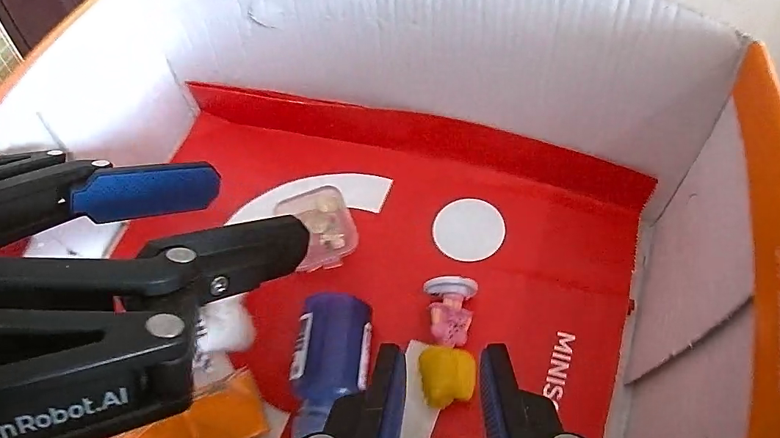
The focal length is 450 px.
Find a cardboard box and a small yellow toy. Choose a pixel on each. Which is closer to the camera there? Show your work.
Cardboard box: at (550, 55), depth ≈ 21.2 cm
Small yellow toy: at (448, 370), depth ≈ 18.9 cm
Depths: 18.9 < 21.2
Answer: small yellow toy
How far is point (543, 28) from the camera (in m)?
0.203
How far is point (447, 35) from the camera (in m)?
0.224
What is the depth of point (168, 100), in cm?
25.8
